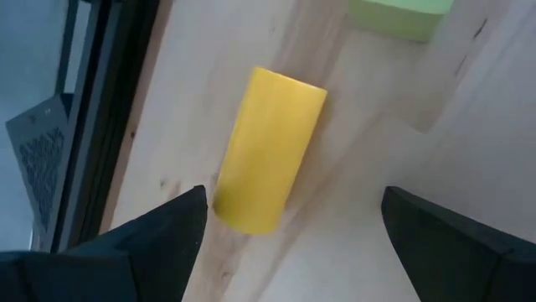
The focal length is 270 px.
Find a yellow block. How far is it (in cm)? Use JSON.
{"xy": [270, 149], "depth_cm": 9.6}
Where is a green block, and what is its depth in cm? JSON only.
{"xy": [401, 16], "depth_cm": 7.8}
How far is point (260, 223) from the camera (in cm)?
10.5
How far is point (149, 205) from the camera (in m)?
0.16
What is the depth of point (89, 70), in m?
0.14
